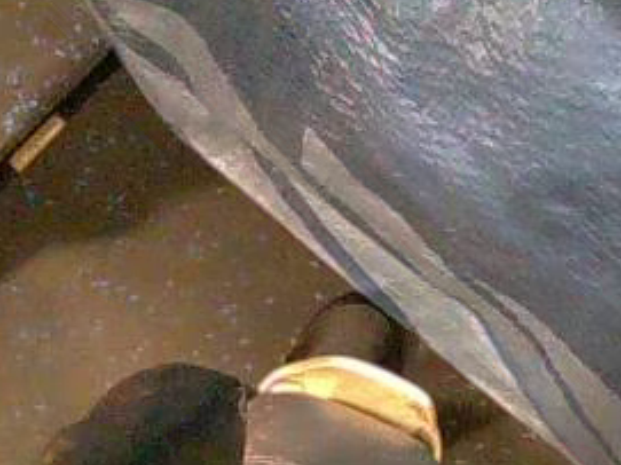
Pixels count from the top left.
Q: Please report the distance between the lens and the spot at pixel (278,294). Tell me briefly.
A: Roughly 597 millimeters.
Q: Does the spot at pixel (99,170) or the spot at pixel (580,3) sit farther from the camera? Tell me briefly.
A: It would be the spot at pixel (99,170).
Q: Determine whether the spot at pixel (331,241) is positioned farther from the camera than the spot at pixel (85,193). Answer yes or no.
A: no
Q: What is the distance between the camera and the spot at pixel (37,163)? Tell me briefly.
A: The camera is 606 millimeters from the spot at pixel (37,163).
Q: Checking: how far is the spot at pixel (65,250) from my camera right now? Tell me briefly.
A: The spot at pixel (65,250) sits about 609 millimeters away.
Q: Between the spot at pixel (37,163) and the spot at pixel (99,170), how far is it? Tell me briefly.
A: It's about 38 millimeters.
